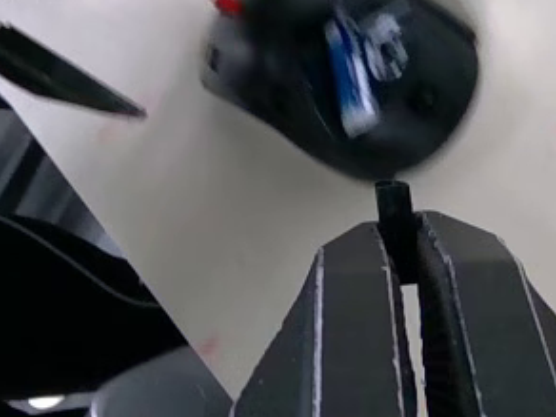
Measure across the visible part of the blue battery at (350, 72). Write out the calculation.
Physical size ≈ 3.8 cm
Edge pixels: (338, 10), (363, 133)
Size in the image = √((363 − 338)² + (133 − 10)²) = 126 px
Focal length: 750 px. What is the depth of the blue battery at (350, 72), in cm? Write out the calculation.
Distance = focal length × physical size / size in the image = 750 × 3.8 / 126 = 22.6 cm
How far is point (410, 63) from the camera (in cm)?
21.4
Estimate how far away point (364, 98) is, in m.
0.216
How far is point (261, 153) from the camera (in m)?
0.259
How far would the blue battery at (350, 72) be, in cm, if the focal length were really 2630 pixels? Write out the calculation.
Distance = focal length × physical size / size in the image = 2630 × 3.8 / 126 = 79.3 cm
